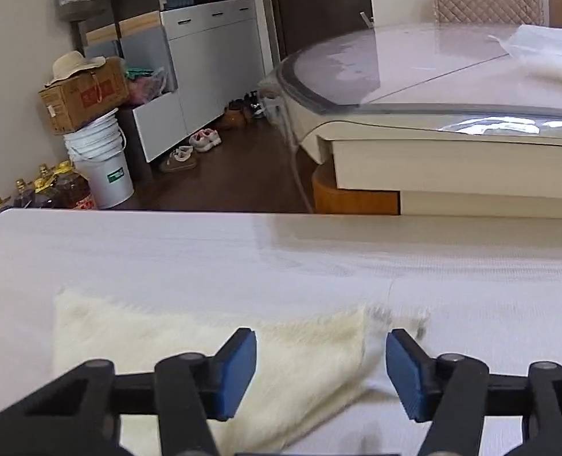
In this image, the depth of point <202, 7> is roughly 2.45 m.
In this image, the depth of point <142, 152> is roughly 2.17 m.
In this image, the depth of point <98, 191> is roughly 2.00 m.
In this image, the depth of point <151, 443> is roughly 0.16 m.
